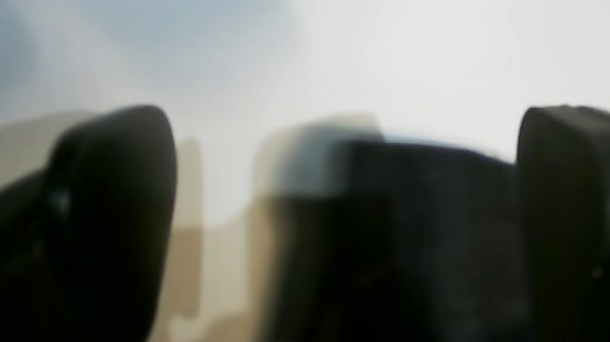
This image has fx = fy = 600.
Operator: Estimate the distance from the camera to the spot at pixel x=129, y=96. Tell me briefly.
Robot: Estimated at 15 cm.
Operator: Estimate the distance from the camera to the spot at pixel x=507, y=122. Tell me briefly.
Robot: Estimated at 16 cm.
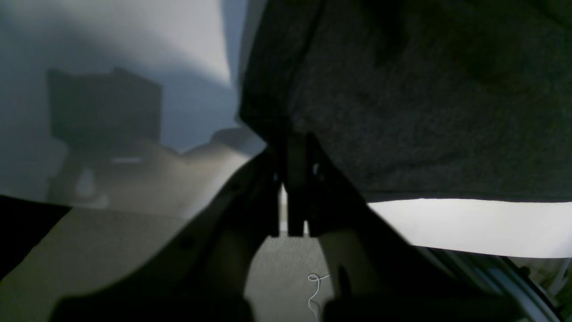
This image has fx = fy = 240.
Operator: Estimate the distance from the camera to the spot at pixel x=118, y=191. Tell me briefly.
Robot: Estimated at 15 cm.
Operator: Estimate the distance from the camera to the spot at pixel x=11, y=57. Tell me briefly.
Robot: Estimated at 11 cm.
